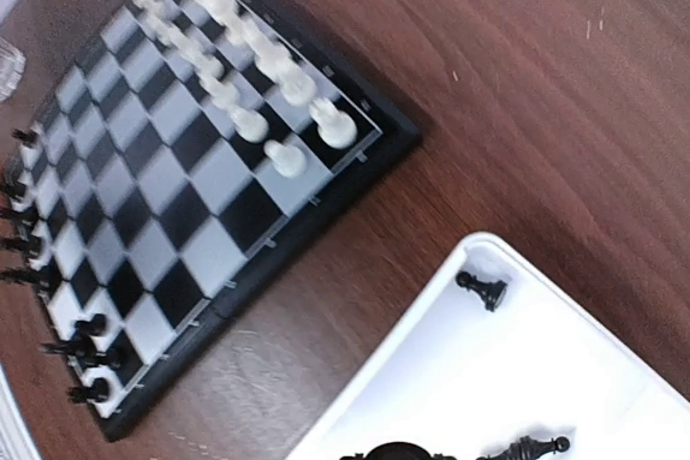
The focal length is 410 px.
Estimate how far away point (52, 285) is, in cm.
23.2
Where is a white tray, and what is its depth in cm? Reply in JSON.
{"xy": [463, 378], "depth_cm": 19.3}
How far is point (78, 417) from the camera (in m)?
0.24
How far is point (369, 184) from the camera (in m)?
0.20
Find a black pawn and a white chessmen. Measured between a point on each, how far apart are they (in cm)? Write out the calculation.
Black pawn: at (489, 291), depth ≈ 18.0 cm
White chessmen: at (290, 160), depth ≈ 19.6 cm
Gap across the image ≈ 11.4 cm
Depth gap = 19.6 − 18.0 = 1.6 cm
Distance = √(gap across the image² + depth gap²) = √(11.4² + 1.6²) = 11.5 cm
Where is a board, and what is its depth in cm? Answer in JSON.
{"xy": [170, 216], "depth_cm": 21.5}
